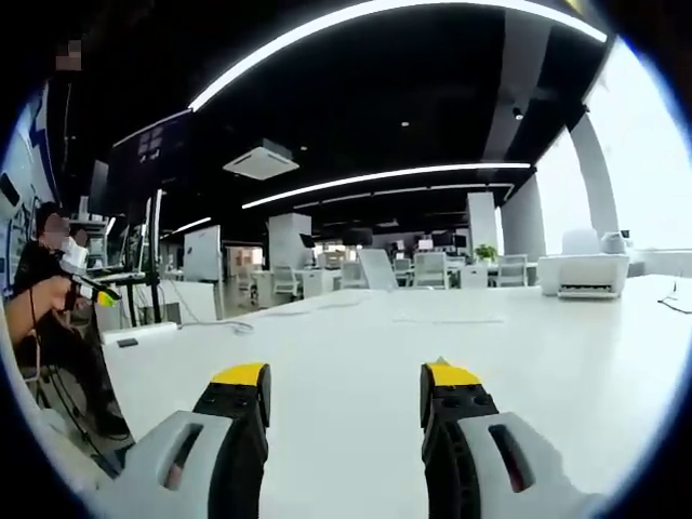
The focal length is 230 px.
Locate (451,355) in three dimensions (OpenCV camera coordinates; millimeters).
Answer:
(172, 149, 319)

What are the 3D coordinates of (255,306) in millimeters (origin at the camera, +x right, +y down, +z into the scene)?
(-1822, 891, 4361)

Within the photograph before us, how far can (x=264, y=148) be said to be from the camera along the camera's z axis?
267.8 cm

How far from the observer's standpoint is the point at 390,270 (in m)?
1.770

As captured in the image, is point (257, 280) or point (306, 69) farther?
point (257, 280)

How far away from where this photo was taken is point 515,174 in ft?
11.975

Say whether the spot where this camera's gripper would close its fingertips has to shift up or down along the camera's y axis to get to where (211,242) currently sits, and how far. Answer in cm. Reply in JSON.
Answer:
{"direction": "up", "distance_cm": 27.9}

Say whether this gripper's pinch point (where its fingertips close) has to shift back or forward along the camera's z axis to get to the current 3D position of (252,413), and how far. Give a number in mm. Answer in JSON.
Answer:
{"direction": "back", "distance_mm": 62}

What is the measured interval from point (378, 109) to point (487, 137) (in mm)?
1786

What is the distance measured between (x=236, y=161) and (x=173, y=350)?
3.305m

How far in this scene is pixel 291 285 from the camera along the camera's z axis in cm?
392.9

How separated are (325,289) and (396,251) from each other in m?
2.337

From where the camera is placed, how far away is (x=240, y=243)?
495.7cm

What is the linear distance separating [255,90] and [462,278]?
3.405 meters

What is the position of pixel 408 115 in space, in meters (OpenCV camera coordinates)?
(0.810, -1.894, 2.396)

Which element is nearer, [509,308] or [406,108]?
[509,308]

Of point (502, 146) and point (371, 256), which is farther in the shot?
point (502, 146)

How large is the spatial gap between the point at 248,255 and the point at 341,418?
5.388m

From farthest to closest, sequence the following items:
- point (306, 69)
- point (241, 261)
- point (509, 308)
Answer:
point (241, 261)
point (306, 69)
point (509, 308)

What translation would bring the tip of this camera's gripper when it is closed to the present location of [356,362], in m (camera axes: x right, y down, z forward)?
(0.006, 0.099, 0.201)

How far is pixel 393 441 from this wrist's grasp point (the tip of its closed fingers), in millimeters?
104

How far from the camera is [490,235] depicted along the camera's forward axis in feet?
15.155

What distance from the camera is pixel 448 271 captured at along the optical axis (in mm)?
2970

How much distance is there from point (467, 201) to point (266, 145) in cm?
474.2

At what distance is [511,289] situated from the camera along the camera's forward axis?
2.768 ft

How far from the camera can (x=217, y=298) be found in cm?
211.5

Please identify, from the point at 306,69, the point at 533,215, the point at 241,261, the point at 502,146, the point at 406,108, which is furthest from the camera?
the point at 241,261
